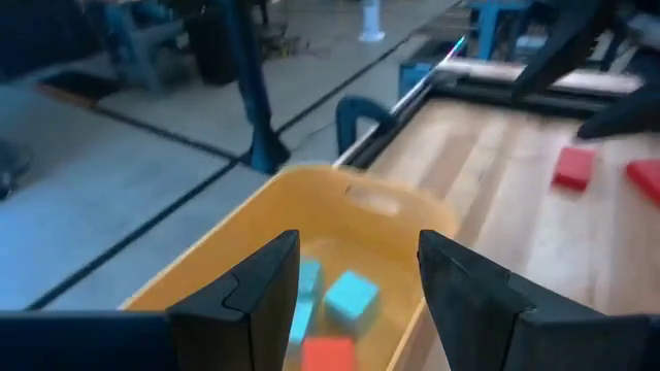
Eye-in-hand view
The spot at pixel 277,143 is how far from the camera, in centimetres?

Depth: 196 cm.

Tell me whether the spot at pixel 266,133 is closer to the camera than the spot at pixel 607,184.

No.

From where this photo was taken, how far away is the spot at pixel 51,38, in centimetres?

About 323 cm.

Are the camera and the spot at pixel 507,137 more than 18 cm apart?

Yes.

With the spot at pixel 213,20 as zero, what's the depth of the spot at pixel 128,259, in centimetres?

I'd say -135 cm.

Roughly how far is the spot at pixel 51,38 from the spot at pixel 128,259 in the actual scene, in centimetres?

Close to 311 cm.

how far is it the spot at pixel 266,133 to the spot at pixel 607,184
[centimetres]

roughly 171 cm

